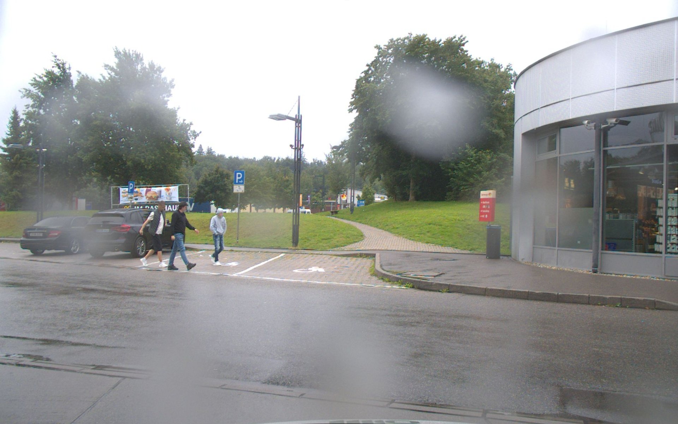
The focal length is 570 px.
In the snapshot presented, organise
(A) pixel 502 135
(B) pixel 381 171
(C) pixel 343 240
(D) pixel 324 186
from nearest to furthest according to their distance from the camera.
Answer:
(C) pixel 343 240, (A) pixel 502 135, (B) pixel 381 171, (D) pixel 324 186

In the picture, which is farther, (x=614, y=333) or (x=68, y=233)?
(x=68, y=233)

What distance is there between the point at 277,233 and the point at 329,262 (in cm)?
1009

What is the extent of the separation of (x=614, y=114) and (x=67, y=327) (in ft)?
41.0

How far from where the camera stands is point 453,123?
4182cm

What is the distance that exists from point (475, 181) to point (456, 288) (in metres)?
30.6

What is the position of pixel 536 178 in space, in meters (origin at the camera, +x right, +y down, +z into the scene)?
(5.68, -0.86, 16.89)

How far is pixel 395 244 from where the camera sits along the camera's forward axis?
22541 mm

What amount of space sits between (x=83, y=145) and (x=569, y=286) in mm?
47952

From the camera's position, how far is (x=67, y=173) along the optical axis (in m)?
56.5

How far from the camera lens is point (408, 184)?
1993 inches

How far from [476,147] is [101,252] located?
32.9 m

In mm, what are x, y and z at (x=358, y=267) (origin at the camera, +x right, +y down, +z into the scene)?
(382, 1582, 16033)

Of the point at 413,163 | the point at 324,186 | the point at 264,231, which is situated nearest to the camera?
the point at 264,231

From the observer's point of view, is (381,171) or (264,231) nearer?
(264,231)

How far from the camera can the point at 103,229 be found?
63.6 ft

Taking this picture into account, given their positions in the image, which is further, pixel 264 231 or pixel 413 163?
pixel 413 163

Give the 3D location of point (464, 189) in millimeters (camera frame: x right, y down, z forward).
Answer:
(8452, -1273, 40051)

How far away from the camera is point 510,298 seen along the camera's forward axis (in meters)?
10.3

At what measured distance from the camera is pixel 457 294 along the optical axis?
35.2ft

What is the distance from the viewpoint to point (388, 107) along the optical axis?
42.4 m

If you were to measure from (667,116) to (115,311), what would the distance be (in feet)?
39.4

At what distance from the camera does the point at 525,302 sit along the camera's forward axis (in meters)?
9.87
